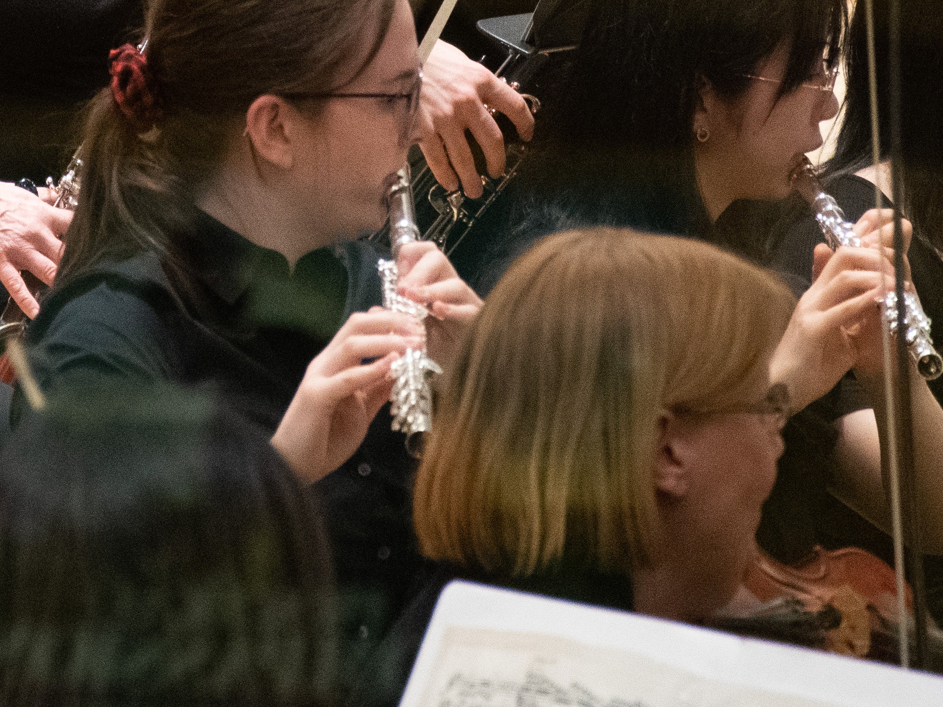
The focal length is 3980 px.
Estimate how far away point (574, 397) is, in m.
2.77
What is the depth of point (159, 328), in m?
3.03
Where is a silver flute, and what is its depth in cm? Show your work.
Pixel: (403, 305)
Edge pixels: (393, 174), (413, 435)
Size in pixels = sqrt((413 - 393)^2 + (435 - 174)^2) = 262 px
Real size: about 19.0 cm
Distance = focal length * real size / size in pixels = 3980 * 19.0 / 262 = 288.6 cm
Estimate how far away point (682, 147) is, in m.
3.44
